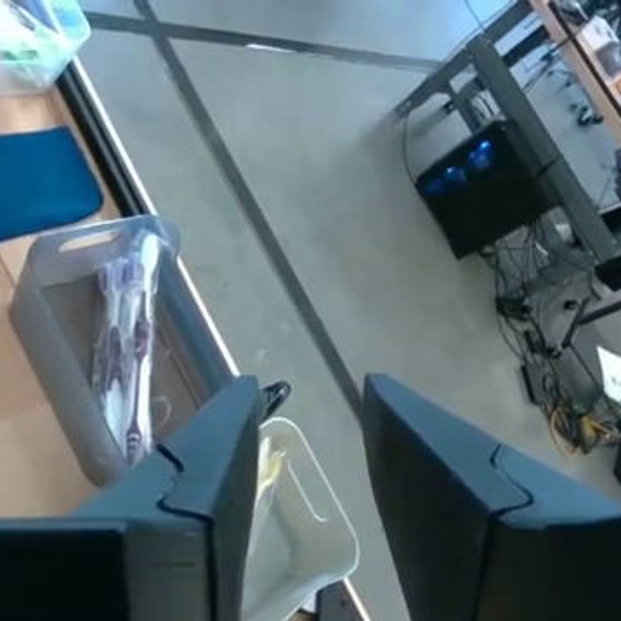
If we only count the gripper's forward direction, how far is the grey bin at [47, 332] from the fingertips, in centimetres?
28.9 centimetres
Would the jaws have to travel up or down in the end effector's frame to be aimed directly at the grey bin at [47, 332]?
Down
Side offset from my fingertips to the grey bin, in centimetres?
Left: 17.5 centimetres
